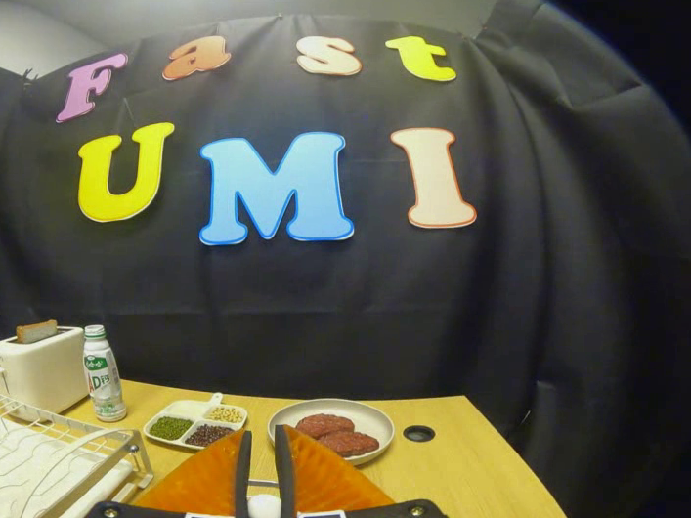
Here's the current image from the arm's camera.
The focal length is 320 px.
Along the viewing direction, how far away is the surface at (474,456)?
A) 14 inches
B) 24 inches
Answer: A
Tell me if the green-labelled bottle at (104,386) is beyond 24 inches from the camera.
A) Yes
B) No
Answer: B
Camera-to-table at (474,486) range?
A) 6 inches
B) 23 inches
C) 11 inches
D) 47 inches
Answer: C
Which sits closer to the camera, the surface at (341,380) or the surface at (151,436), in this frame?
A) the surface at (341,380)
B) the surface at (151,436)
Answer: B
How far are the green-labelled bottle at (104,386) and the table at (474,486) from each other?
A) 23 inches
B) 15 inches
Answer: A
